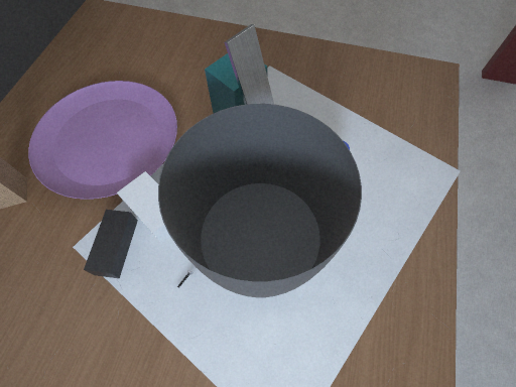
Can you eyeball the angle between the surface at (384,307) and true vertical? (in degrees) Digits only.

89

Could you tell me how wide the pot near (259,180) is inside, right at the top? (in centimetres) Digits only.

23.3

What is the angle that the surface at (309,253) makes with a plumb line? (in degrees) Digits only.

90

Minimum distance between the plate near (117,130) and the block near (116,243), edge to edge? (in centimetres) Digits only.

3.1

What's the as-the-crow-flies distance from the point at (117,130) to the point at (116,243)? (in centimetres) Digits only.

25.1

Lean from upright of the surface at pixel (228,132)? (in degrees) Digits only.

2

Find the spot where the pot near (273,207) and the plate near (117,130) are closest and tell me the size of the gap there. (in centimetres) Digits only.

11.2

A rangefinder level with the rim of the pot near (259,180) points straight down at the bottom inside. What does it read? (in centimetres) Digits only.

18.4

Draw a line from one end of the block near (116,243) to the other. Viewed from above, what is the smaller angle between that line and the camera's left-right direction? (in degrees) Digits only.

83

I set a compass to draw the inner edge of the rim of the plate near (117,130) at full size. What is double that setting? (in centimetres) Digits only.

27.2

